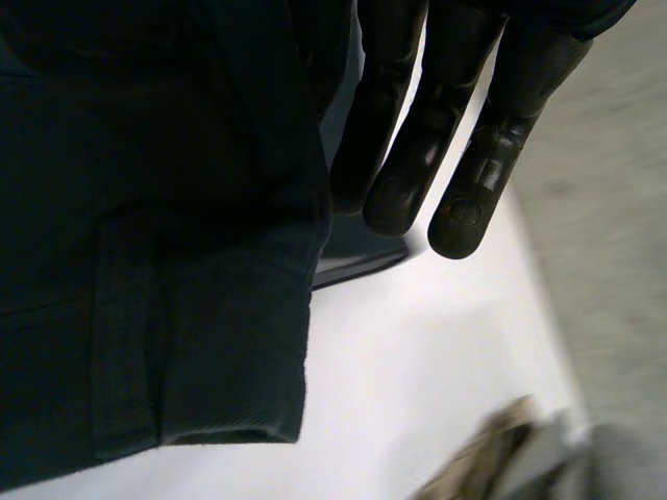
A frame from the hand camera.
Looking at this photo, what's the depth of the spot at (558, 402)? It's about 46.9 centimeters away.
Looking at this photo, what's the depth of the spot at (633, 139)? It's about 54.4 centimeters away.
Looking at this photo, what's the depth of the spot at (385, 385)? It's about 26.7 centimeters away.
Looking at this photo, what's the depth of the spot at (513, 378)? It's about 40.0 centimeters away.
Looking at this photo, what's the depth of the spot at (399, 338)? It's about 29.1 centimeters away.
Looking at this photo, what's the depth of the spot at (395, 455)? It's about 25.6 centimeters away.
